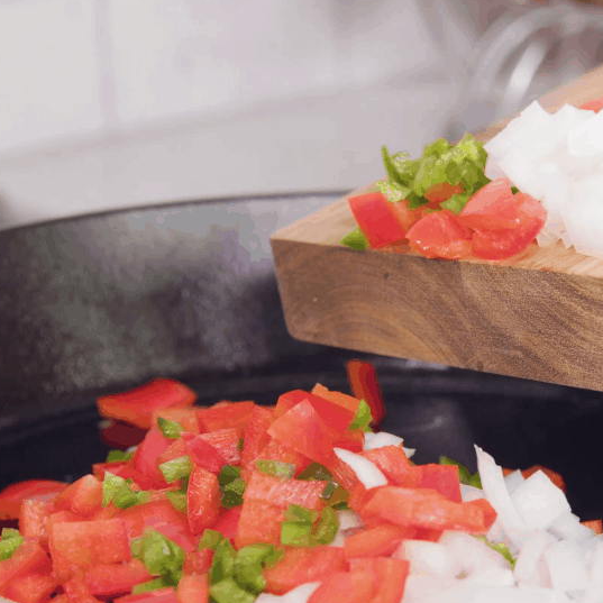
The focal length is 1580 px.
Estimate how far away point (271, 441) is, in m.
0.359
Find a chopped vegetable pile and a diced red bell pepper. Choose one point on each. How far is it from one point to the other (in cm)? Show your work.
Chopped vegetable pile: at (307, 548), depth ≈ 32.8 cm
Diced red bell pepper: at (426, 510), depth ≈ 32.9 cm
Offset across the image ≈ 2.6 cm
Depth offset = 32.9 - 32.8 = 0.1 cm
Total distance = √(offset across the image² + depth offset²) = √(2.6² + 0.1²) = 2.6 cm
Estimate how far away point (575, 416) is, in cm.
42.2
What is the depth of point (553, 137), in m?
0.355
